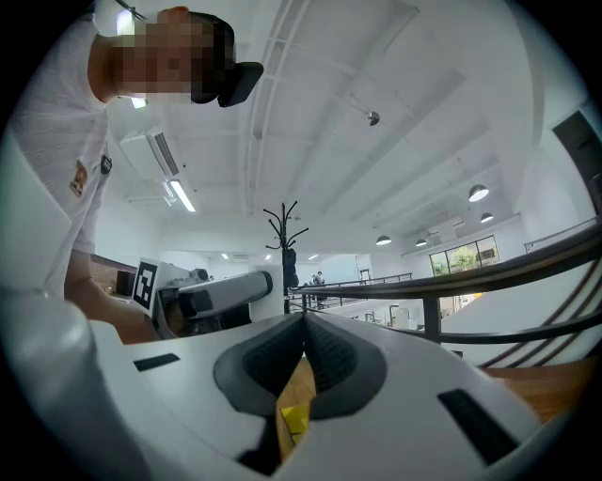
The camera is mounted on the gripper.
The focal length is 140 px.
Question: Q: distance between the spot at (x=354, y=237) and the spot at (x=202, y=229)?
1. 6.6 m 2. 4.1 m 3. 17.3 m 4. 10.7 m
Answer: 1

Question: Depth-wise, how much farther is the spot at (x=354, y=237) than the spot at (x=350, y=139)?
1. 7.9 m 2. 3.7 m
Answer: 2

Question: Tell me the distance between the spot at (x=201, y=259) and the spot at (x=224, y=131).
1. 5.3 m 2. 2.8 m
Answer: 1

Question: When you look at this picture and think about how far things are from the camera, which would you say is nearer, the spot at (x=201, y=259) or the spot at (x=224, y=131)?
1. the spot at (x=224, y=131) 2. the spot at (x=201, y=259)
Answer: 1

Question: camera to the spot at (x=202, y=229) distance pls
1. 4.8 m 2. 2.9 m 3. 1.7 m
Answer: 1

Question: i need the depth for the spot at (x=193, y=162)
1. 2.8 m 2. 4.8 m
Answer: 1

Question: How far is the spot at (x=400, y=143) from me, looking through this camera?
1. 2.8 m 2. 1.4 m
Answer: 1

Question: Any idea how far the spot at (x=350, y=139) is from the spot at (x=400, y=143)?
1. 0.9 m 2. 2.3 m 3. 1.4 m
Answer: 3

